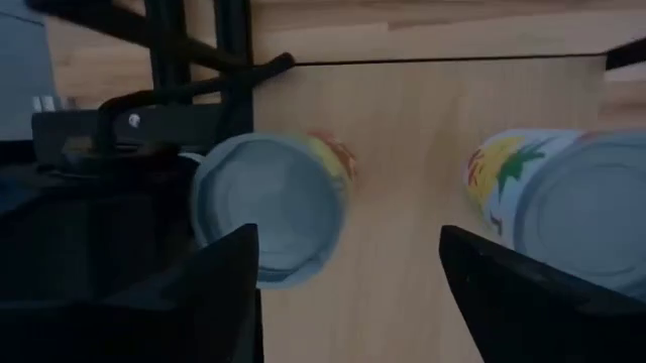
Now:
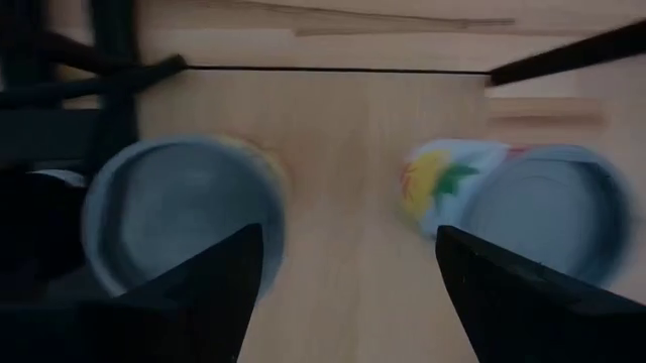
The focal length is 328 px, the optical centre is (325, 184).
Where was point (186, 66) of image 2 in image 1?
[294, 63]
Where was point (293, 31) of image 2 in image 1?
[388, 25]
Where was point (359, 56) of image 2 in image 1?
[455, 45]
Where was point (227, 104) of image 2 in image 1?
[327, 96]
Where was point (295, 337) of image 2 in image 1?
[378, 314]
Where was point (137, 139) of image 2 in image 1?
[248, 131]
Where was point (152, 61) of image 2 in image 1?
[264, 60]
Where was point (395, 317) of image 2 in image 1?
hidden
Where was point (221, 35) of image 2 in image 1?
[322, 33]
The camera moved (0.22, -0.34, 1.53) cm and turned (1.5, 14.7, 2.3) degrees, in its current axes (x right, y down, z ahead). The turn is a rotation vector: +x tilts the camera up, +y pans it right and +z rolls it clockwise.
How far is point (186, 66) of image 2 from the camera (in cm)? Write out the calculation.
In image 1: (294, 63)
Lens distortion: small
Corrected for the turn = (294, 63) rotated by (-1.5, -14.7, -2.3) degrees = (201, 69)
Shift in x = 201 − 186 = 15 px
Pixels from centre = 201 − 325 = -124 px
Depth = (focal length × move right − pixels from centre × move ahead) / shift = (328 × 0.22 − (-124) × 1.53) / 15 = (72.16 − (-189.72)) / 15 = 261.88 / 15 = 17.5 cm
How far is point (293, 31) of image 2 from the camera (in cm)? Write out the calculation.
In image 1: (388, 25)
Lens distortion: small
Corrected for the turn = (388, 25) rotated by (-1.5, -14.7, -2.3) degrees = (297, 37)
Shift in y = 37 − 31 = 6 px, too small to triangulate
Depth by eye ≈ 22.3 cm
